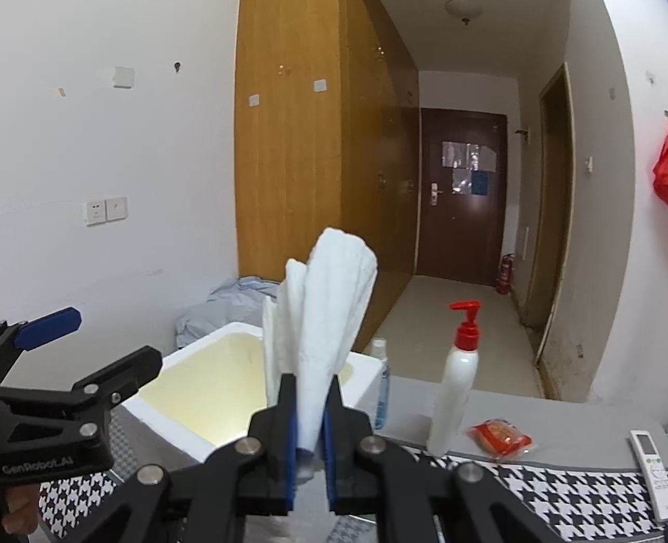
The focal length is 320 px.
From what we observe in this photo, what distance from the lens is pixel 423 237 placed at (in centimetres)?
374.8

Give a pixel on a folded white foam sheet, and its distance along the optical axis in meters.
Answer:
[323, 306], 0.133 meters

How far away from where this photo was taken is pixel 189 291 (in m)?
1.379

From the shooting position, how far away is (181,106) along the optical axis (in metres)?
1.164

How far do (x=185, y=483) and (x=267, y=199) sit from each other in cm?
156.6

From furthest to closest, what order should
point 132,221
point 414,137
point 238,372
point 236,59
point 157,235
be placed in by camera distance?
point 414,137, point 236,59, point 157,235, point 132,221, point 238,372

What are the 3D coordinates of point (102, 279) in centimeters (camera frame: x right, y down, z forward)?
(-83.8, 0.9, 94.4)

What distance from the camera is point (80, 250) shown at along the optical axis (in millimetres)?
845

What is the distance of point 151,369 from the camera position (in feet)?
0.450

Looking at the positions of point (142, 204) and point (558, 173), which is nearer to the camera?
point (142, 204)

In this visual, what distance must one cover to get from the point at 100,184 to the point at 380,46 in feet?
6.192

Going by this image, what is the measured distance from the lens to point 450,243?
362.9 centimetres

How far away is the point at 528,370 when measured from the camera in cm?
178.7

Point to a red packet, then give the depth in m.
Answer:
(499, 432), 0.349 m

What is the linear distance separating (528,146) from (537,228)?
0.984 metres

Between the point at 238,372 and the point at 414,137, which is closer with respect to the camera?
the point at 238,372

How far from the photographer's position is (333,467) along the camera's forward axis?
0.069 m

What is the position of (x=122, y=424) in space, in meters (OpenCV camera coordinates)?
(-0.175, 0.125, 0.201)

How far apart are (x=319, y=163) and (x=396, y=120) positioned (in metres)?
1.259

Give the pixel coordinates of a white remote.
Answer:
[652, 467]

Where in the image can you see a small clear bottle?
(383, 387)
